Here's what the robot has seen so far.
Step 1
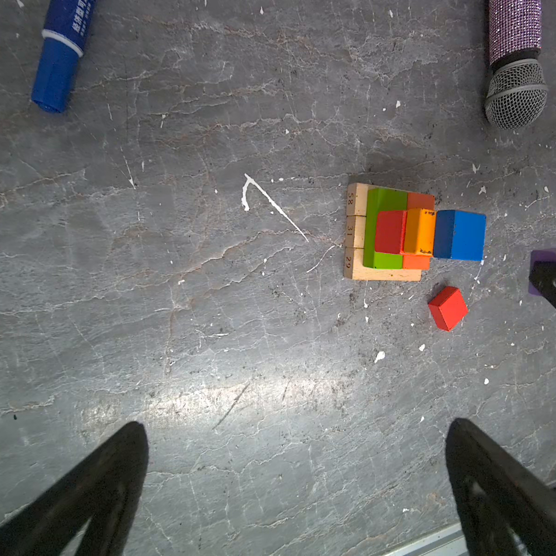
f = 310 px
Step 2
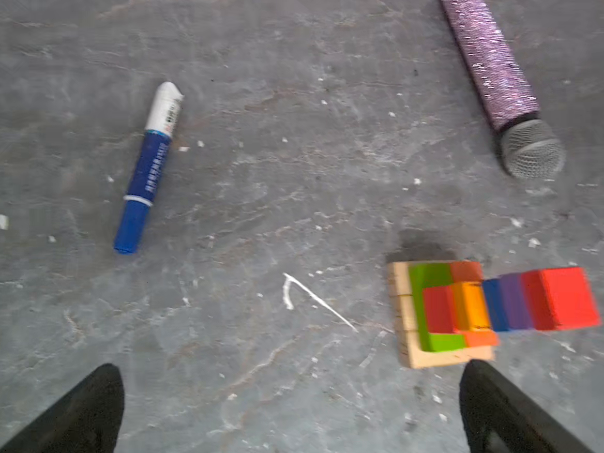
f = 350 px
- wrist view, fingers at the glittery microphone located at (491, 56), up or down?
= up
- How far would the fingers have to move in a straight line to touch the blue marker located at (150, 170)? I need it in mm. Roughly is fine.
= 203
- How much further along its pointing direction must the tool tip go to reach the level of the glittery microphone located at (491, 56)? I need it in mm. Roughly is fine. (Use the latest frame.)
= 321
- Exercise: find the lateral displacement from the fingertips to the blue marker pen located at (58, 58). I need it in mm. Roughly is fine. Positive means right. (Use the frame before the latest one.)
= -130
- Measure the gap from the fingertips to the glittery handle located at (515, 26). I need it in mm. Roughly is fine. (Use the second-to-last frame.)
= 370
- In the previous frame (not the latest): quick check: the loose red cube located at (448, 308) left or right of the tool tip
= right
